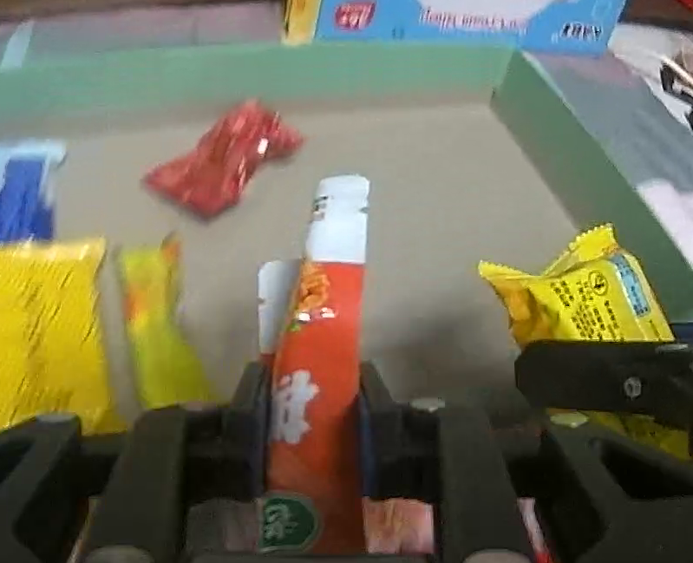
Of the red wrapper at (226, 169) and the yellow packet at (40, 334), the more remote from the camera is the red wrapper.
Between the green shallow box at (213, 74) and the spot at (298, 403), the distance is 29 centimeters.
The straight-line distance between the yellow packet at (40, 334) and the spot at (637, 72) is 66 centimeters.
The estimated depth of the green shallow box at (213, 74) from the camera is 37 centimeters.
